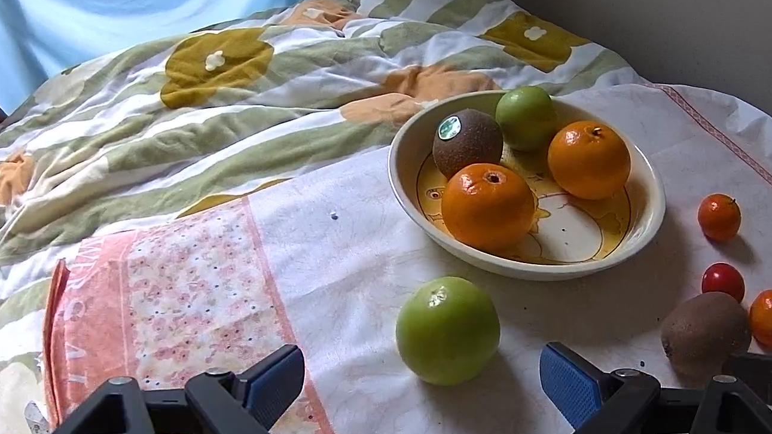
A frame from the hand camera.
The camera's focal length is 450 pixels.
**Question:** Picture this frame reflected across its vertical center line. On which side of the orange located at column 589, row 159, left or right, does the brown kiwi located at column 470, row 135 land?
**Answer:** right

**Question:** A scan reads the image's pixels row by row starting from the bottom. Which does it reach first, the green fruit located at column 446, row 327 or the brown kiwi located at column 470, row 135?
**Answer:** the green fruit

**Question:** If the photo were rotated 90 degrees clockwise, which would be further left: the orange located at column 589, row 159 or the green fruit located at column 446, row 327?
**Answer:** the green fruit

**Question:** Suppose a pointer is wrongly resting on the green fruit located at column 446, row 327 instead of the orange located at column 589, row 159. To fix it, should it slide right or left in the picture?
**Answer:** right

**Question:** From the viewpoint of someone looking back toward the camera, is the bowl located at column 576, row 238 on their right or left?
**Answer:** left

